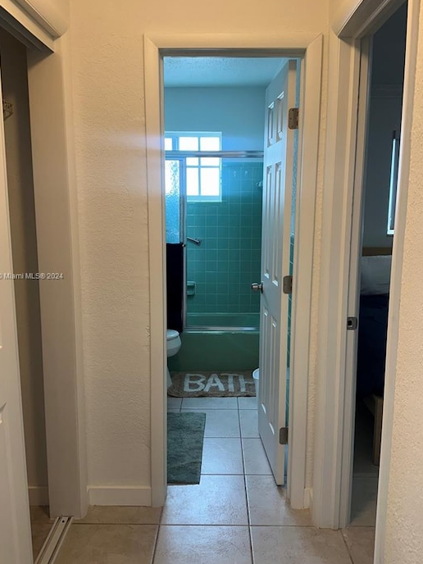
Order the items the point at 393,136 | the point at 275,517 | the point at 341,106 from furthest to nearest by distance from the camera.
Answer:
the point at 393,136
the point at 275,517
the point at 341,106

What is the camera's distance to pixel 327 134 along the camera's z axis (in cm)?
186

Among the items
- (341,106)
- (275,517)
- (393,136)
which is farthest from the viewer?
(393,136)

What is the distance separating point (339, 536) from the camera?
79.7 inches

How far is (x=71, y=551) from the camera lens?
6.41 feet

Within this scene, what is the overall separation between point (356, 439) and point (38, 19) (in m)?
2.69

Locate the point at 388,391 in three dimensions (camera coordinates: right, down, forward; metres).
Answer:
(0.48, 0.29, 1.22)

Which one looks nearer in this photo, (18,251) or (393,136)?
(18,251)

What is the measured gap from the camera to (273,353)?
2.45m

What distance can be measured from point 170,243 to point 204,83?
143cm

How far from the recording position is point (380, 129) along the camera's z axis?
3614mm

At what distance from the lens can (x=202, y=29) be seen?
1.87m

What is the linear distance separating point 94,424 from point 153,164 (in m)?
1.24

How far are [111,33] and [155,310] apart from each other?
118 cm

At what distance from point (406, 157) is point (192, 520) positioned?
1837mm

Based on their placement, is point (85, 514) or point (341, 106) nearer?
point (341, 106)

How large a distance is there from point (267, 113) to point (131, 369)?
163 cm

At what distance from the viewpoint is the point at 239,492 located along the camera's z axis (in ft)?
7.64

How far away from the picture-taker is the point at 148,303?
2092mm

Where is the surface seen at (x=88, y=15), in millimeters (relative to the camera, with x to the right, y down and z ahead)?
(-502, -1095, 1868)

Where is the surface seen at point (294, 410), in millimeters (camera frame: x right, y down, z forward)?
(388, 597, 2126)

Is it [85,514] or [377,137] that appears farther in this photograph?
[377,137]

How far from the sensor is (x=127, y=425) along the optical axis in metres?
2.19
